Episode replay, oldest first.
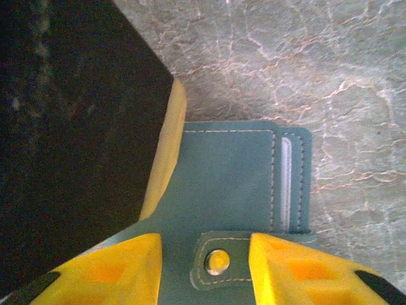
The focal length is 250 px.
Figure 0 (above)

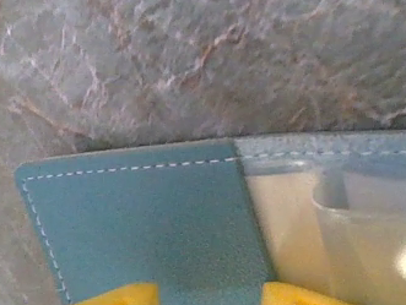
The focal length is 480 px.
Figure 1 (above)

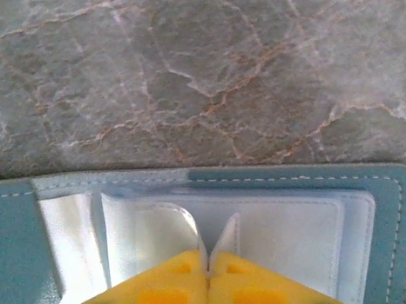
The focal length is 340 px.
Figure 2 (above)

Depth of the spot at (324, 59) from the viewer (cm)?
7.8 centimetres

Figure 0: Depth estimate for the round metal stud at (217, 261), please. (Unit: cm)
9.3 centimetres

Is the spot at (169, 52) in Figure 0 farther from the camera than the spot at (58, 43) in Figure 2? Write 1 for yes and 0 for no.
1

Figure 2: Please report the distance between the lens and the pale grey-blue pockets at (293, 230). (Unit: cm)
9.4 centimetres

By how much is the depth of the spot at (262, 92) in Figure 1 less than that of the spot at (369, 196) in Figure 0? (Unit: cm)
2.3 centimetres

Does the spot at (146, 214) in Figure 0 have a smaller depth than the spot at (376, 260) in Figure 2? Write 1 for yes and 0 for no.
1

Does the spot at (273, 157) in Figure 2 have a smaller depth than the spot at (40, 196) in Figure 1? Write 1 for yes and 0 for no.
1

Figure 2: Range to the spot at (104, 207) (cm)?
9.6 centimetres

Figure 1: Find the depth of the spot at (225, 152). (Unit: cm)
8.5 centimetres

